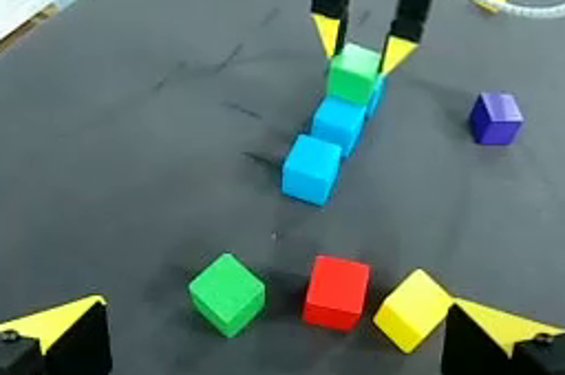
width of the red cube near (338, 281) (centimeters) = 2.8
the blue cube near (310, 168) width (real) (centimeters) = 3.3
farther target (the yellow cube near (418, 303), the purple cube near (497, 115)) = purple cube
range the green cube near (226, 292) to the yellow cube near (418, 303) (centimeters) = 10.2
